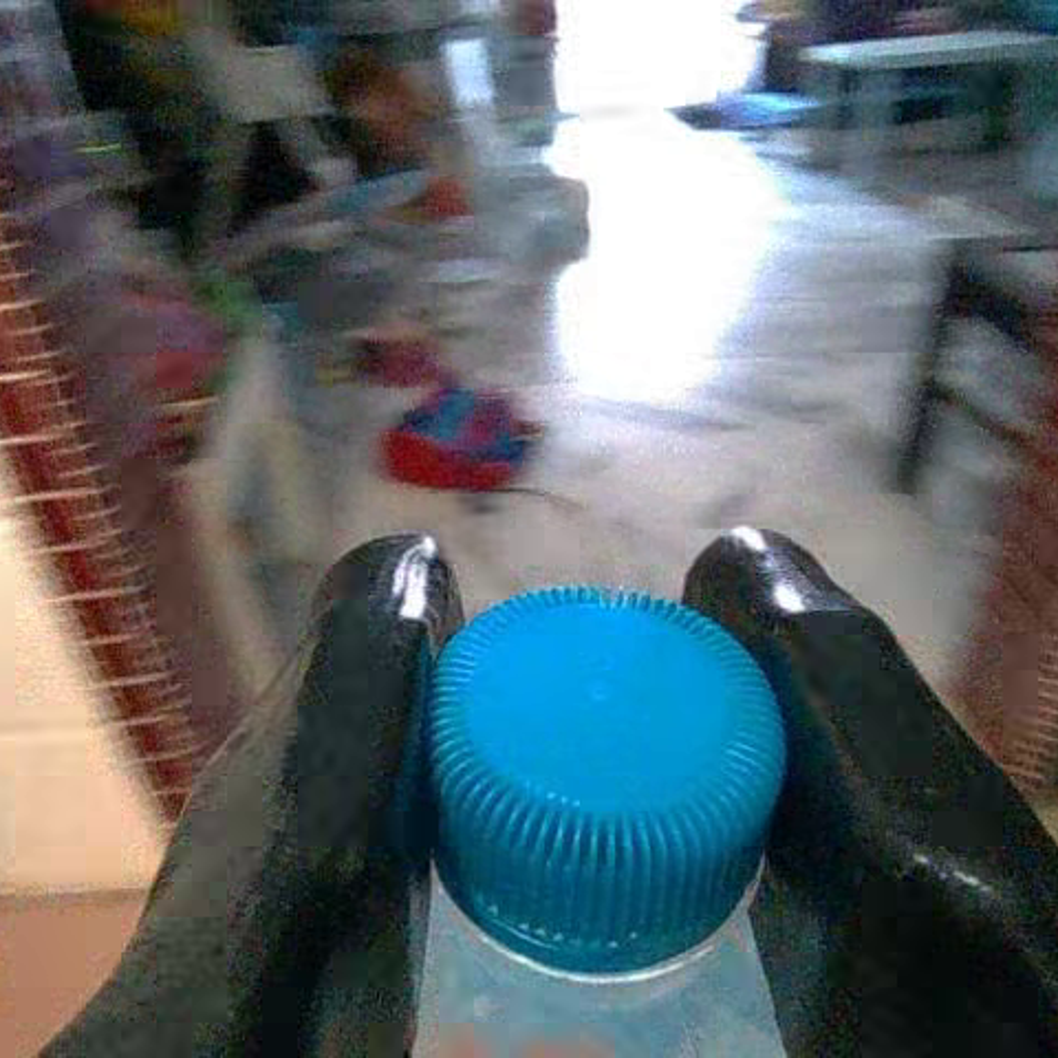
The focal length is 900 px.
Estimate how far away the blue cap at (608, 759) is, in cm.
7.1
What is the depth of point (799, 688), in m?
0.070
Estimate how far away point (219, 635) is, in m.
0.891
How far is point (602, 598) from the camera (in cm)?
8.0
